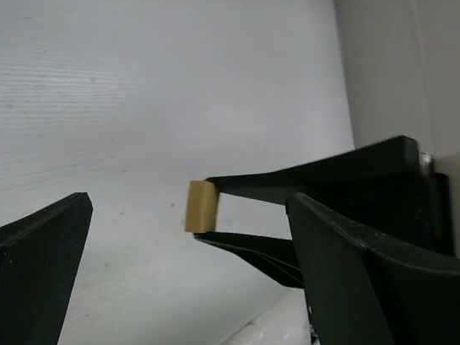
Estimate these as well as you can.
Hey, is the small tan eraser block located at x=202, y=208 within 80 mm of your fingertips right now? yes
